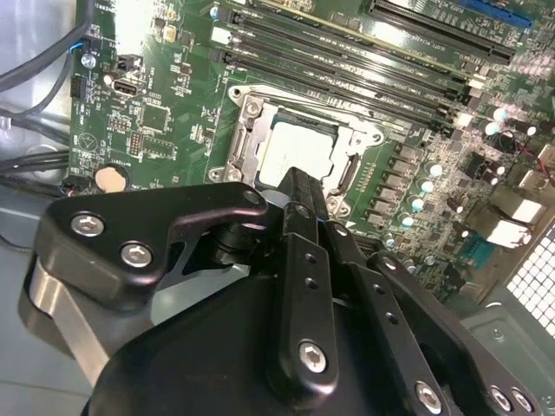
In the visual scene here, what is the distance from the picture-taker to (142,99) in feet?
0.702

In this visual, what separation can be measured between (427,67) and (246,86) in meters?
0.110

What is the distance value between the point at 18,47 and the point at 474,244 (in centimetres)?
34.2

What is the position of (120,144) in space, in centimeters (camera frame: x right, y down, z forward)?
(-10.3, -4.1, 22.6)

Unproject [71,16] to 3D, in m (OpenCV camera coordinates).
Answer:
(-0.123, -0.114, 0.204)

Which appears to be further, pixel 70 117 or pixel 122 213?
pixel 70 117

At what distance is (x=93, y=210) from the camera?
0.244 feet

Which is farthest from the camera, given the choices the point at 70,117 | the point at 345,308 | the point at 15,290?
the point at 70,117

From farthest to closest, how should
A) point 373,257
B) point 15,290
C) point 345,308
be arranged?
point 15,290, point 373,257, point 345,308

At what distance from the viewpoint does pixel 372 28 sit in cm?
19.8

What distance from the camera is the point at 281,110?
0.215 meters

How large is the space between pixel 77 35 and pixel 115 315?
0.558 ft

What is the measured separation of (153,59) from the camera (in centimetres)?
20.4

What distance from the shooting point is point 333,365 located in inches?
2.49

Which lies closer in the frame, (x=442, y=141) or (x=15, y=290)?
(x=15, y=290)

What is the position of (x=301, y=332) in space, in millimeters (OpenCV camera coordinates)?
(5, 25, 67)

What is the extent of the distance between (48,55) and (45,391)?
6.07 inches

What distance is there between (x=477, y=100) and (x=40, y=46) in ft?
0.880

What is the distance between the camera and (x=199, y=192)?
0.326ft

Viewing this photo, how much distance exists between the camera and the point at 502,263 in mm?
245

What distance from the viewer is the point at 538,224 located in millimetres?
225

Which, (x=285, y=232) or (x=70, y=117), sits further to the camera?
(x=70, y=117)

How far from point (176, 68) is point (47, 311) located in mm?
171
